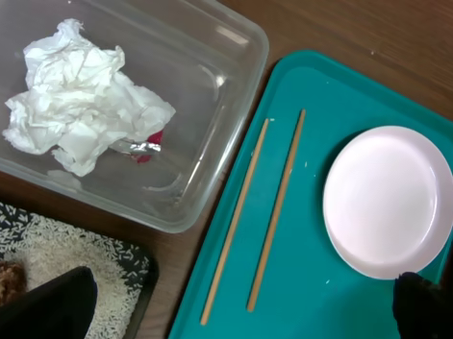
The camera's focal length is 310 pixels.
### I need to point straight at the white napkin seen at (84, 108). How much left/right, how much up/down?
Left 14 centimeters, then up 0 centimeters

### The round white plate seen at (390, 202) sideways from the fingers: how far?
Right 18 centimeters

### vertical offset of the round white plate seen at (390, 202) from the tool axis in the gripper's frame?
Down 13 centimeters

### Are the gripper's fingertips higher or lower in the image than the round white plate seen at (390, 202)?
Lower

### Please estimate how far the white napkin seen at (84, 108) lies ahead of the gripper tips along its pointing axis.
Around 19 centimeters

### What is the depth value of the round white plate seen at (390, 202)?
Around 39 centimeters

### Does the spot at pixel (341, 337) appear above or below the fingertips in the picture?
Below

